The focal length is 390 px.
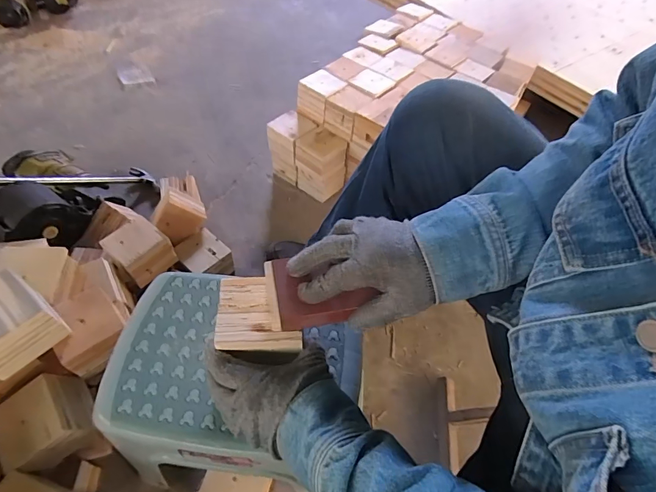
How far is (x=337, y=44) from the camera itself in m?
1.609

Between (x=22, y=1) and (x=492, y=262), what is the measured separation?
199.6 centimetres

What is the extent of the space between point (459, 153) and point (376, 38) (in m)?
0.864

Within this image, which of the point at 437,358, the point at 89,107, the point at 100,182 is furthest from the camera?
the point at 89,107

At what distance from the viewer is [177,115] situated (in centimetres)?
131.1

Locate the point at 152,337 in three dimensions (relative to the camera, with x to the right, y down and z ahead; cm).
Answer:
(-22.3, 11.6, 50.6)

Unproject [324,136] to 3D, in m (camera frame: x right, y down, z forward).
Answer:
(-0.008, -0.283, 1.014)

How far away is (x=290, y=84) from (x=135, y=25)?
2.368 ft

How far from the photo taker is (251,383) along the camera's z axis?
39.7 cm

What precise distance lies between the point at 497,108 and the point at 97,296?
2.097 ft

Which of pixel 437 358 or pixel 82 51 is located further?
pixel 82 51

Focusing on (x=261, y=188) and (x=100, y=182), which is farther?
(x=261, y=188)

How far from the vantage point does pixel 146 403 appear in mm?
459

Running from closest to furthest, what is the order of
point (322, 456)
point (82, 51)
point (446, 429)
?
point (322, 456), point (446, 429), point (82, 51)

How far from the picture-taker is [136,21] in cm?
163.6

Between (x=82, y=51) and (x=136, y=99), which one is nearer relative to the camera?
(x=136, y=99)

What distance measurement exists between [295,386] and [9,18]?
187.1 cm

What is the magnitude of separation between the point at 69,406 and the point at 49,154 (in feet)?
2.236

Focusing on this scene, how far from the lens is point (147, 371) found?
0.481m

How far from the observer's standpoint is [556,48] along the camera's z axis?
128.9 cm

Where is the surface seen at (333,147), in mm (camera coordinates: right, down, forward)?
(15, -247, 985)

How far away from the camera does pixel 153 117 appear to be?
1.287 meters

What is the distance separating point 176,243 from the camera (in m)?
0.877
